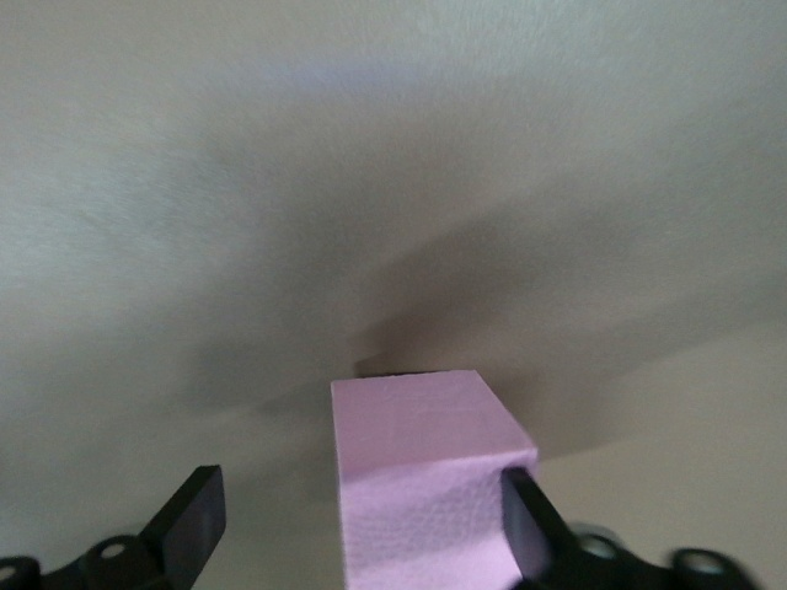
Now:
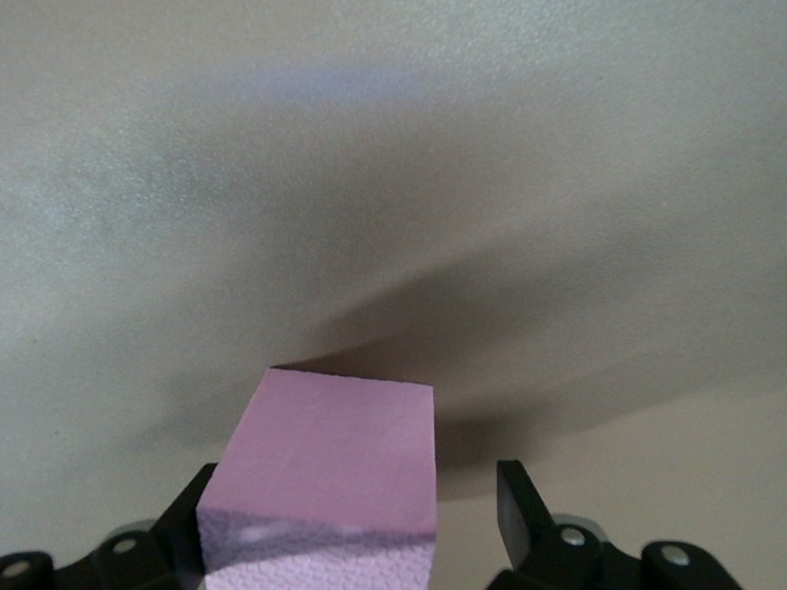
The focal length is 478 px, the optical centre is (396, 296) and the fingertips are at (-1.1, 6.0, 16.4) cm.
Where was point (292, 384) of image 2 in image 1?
[360, 387]
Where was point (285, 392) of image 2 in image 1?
[359, 394]
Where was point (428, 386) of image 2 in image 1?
[472, 370]
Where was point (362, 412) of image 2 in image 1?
[429, 393]
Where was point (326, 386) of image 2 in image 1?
[389, 384]
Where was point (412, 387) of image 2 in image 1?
[459, 372]
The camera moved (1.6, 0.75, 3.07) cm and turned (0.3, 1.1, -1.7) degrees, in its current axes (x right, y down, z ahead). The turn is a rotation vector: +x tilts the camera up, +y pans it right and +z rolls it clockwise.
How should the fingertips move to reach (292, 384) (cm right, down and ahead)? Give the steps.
Match in image 1: (360, 387)
Lens distortion: small
Without the rotation = (360, 387) rotated by (-0.3, -1.1, 1.7) degrees = (348, 389)
Parallax in x = 348 - 292 = 56 px
Pixels from centre = 348 - 396 = -48 px
Depth = (focal length · move right - pixels from centre · move ahead) / parallax = (478 · 1.6 - (-48) · 3.07) / 56 = (764.8 - (-147.36)) / 56 = 912.16 / 56 = 16.3 cm
Right of the camera = (x - centre x) · depth / focal length = (292 - 396) · 16.3 / 478 = -3.5 cm
Down from the camera = (y - centre y) · depth / focal length = (384 - 296) · 16.3 / 478 = 3.0 cm
From the fingertips = (right, down, depth) - fingertips = (-3.5, 3.0, 16.3) - (-1.1, 6.0, 16.4) = (-2.4, -3.0, -0.1) cm
Is that point where the fingertips would close? no
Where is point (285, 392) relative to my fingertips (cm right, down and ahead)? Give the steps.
Match in image 1: (359, 394)
Lens distortion: small
Without the rotation = (359, 394) rotated by (-0.3, -1.1, 1.7) degrees = (347, 396)
Parallax in x = 347 - 285 = 62 px
Pixels from centre = 347 - 396 = -49 px
Depth = (focal length · move right - pixels from centre · move ahead) / parallax = (478 · 1.6 - (-49) · 3.07) / 62 = (764.8 - (-150.43)) / 62 = 915.23 / 62 = 14.8 cm
Right of the camera = (x - centre x) · depth / focal length = (285 - 396) · 14.8 / 478 = -3.4 cm
Down from the camera = (y - centre y) · depth / focal length = (392 - 296) · 14.8 / 478 = 3.0 cm
From the fingertips = (right, down, depth) - fingertips = (-3.4, 3.0, 14.8) - (-1.1, 6.0, 16.4) = (-2.3, -3.0, -1.6) cm
Is that point where the fingertips would close? no
